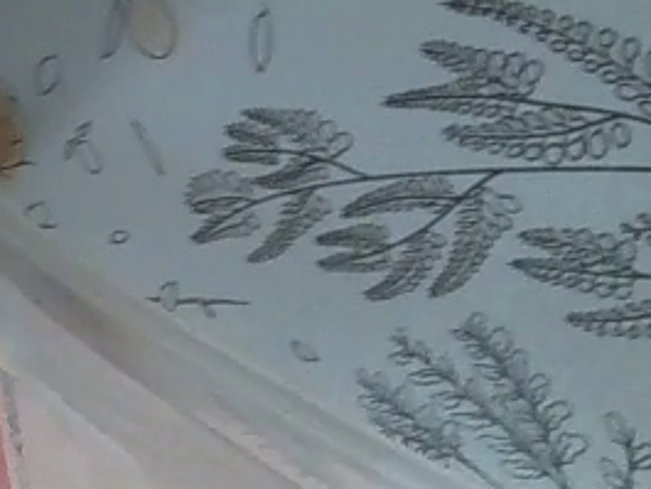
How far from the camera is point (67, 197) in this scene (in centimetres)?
15.2

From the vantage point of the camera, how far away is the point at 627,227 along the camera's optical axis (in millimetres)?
98

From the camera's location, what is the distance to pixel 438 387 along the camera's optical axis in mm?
121

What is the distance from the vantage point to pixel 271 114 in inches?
4.69

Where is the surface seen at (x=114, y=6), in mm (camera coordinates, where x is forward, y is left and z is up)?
(127, 29, 32)

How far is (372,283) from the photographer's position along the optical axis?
12.1 centimetres

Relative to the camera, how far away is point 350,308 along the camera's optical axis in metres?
0.125

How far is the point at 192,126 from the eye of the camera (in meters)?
0.128

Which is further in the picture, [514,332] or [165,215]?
[165,215]

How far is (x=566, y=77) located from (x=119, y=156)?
0.227 ft

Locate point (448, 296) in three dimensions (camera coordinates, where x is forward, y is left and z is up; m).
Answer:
(0.115, -0.014, -0.006)

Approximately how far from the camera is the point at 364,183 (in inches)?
4.53

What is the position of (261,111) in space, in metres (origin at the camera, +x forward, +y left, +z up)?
(0.120, 0.008, 0.017)

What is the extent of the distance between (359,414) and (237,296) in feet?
0.077

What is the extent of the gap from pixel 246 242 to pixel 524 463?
0.044m

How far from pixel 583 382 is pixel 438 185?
0.085 ft

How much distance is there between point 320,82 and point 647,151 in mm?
37

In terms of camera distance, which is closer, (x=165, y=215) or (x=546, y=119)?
(x=546, y=119)

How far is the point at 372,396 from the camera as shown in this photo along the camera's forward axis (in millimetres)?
129

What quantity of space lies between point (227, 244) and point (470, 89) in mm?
45
